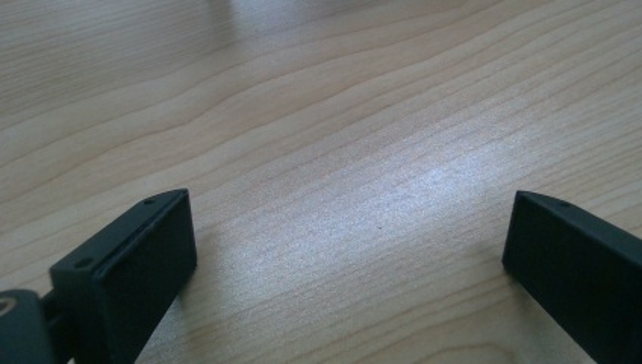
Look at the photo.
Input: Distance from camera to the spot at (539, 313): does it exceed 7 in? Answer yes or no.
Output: no
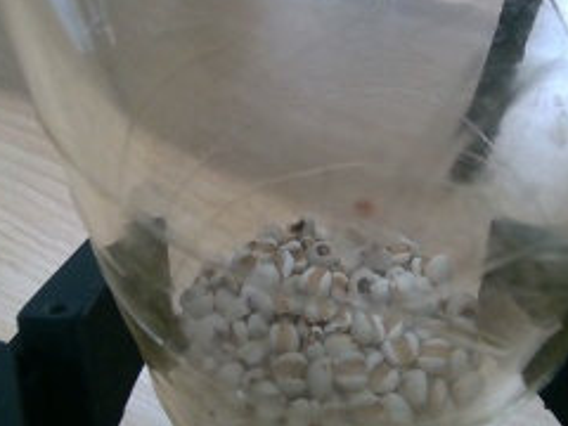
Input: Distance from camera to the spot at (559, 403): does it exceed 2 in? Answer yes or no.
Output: yes
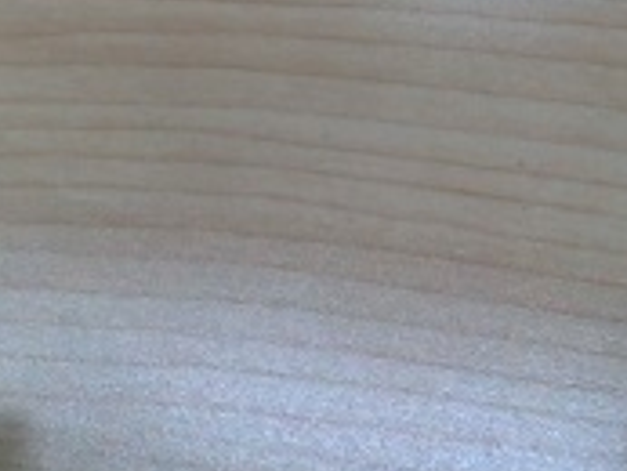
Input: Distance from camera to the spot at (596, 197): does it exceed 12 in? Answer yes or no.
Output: no
